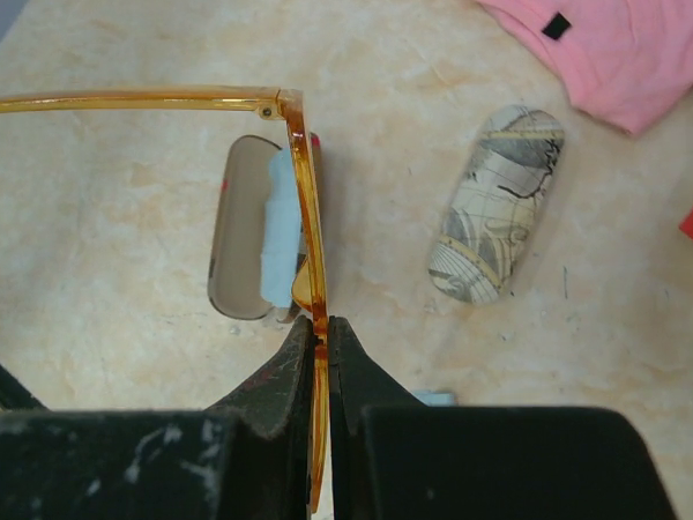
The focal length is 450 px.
Is point x=439, y=140 more distant from the camera than 20 centimetres? Reply YES or NO.
YES.

From the camera's point of view, which is nearer: point x=553, y=333 or point x=135, y=282?
Point x=553, y=333.

How much more distant than point x=325, y=348 is point x=235, y=383? Roughly is fine. Say it as you would aloud.
Twenty-eight centimetres.

What's the camera's distance to point x=677, y=0? Roughly is fine. Say it as you would aloud.
Thirty-five centimetres.

Q: distance between point x=439, y=140 and point x=325, y=348? Roughly is fine. Say it as you would aloud.
Thirty-two centimetres.

how far away is point x=282, y=336 from the camera in this shot
Roughly is fine. Say it as you would aloud.
Thirty-nine centimetres.

